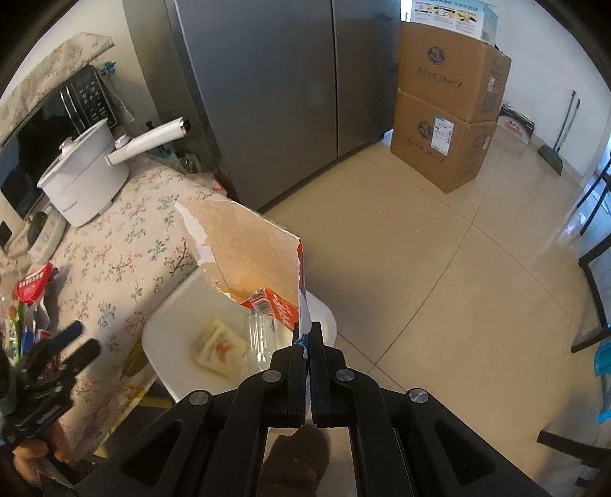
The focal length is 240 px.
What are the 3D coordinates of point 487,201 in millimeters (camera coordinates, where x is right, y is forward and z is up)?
(734, 719, 274)

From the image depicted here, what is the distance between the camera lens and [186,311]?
321 millimetres

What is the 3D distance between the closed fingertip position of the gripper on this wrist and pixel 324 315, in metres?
0.15

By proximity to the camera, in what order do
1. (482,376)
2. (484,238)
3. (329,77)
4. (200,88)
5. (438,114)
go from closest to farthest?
(200,88) < (482,376) < (329,77) < (438,114) < (484,238)

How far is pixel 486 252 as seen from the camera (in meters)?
0.60

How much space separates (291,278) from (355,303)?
0.44m

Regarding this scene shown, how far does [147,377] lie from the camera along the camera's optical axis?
1.053ft

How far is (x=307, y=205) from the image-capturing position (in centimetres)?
73.2

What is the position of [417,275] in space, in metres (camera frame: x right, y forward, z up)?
(0.298, 0.582, -0.019)

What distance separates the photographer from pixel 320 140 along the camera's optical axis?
66.8 cm

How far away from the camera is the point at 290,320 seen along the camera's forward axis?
183 millimetres

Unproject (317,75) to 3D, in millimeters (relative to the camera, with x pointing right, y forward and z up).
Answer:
(30, 482, 526)

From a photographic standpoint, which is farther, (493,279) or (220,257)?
(493,279)

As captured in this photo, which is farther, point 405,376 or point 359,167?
point 359,167

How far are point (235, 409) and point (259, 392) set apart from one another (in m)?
0.01

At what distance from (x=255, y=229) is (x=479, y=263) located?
717 mm

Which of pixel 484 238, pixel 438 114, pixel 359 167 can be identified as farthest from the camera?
pixel 359 167

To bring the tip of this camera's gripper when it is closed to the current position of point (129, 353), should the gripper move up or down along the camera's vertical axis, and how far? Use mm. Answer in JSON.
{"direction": "down", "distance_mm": 90}

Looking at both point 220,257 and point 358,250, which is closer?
point 220,257

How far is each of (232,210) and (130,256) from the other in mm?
265

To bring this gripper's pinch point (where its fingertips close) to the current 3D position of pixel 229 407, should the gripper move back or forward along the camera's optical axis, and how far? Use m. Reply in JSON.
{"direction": "back", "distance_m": 0.063}

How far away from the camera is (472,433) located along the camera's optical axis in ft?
0.14

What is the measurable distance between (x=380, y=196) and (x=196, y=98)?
62.4cm

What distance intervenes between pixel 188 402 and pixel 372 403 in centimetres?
6.0

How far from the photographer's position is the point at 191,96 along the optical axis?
0.37 m

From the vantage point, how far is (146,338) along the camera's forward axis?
0.893 feet

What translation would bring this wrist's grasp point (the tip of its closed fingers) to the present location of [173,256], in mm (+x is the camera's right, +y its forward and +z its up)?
(-180, 151, 53)
